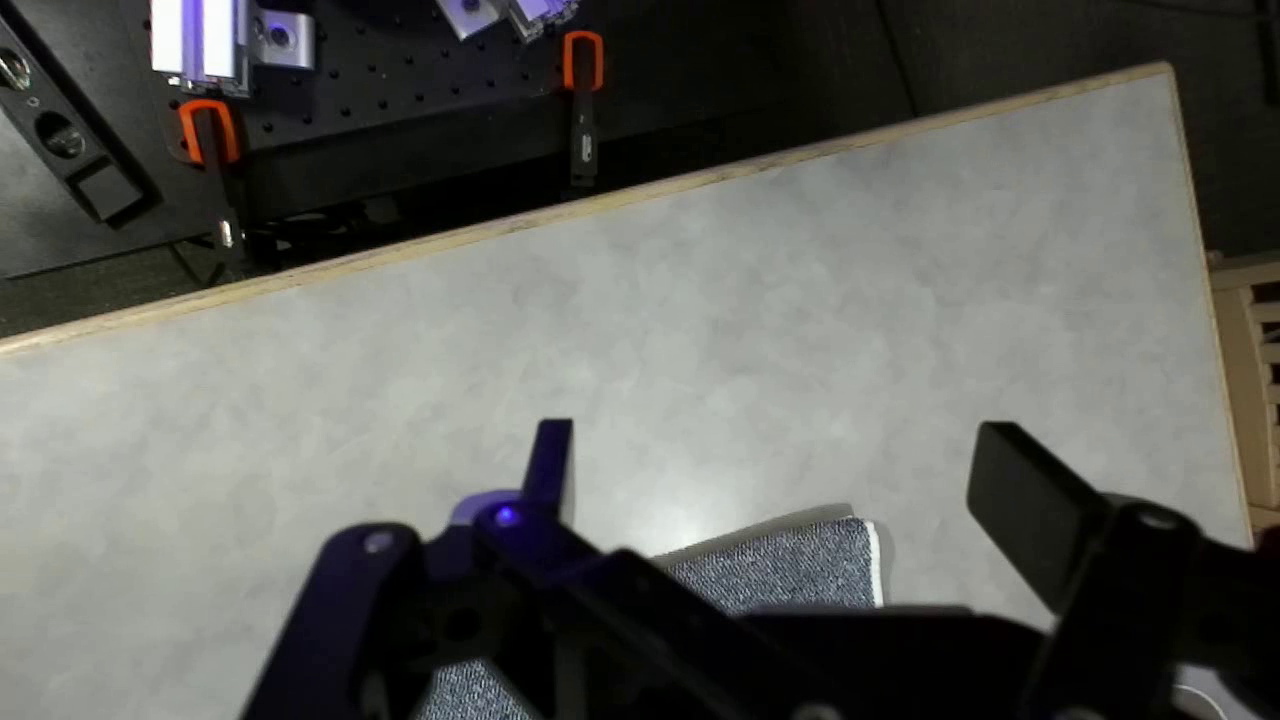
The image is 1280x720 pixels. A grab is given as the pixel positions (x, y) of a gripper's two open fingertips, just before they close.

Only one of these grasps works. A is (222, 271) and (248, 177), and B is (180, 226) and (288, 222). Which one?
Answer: B

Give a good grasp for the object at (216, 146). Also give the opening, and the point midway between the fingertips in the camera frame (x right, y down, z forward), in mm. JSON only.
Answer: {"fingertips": [[183, 193], [272, 187]], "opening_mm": 52, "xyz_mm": [-268, -111, 472]}

